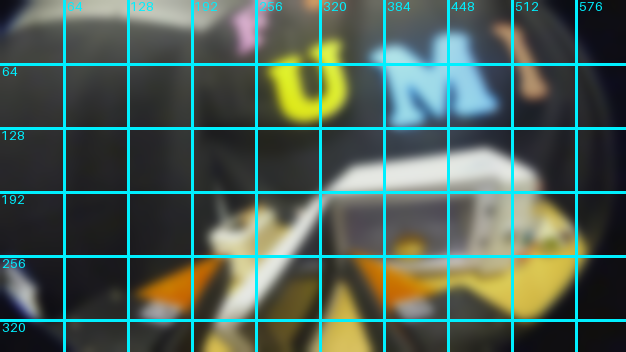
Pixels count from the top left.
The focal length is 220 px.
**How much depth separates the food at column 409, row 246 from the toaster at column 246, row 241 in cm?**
Approximately 7 cm.

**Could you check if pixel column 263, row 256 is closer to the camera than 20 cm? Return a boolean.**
False

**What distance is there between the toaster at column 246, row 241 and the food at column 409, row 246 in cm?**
Approximately 37 cm.

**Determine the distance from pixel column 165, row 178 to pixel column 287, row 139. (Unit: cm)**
Approximately 54 cm.

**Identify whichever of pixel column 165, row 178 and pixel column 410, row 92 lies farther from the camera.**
Pixel column 165, row 178.

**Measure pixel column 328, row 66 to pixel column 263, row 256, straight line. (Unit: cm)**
Approximately 73 cm.

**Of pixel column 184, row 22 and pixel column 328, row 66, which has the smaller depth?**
Pixel column 328, row 66.

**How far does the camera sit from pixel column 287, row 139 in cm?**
Approximately 84 cm.

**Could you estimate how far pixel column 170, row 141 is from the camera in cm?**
Approximately 81 cm.

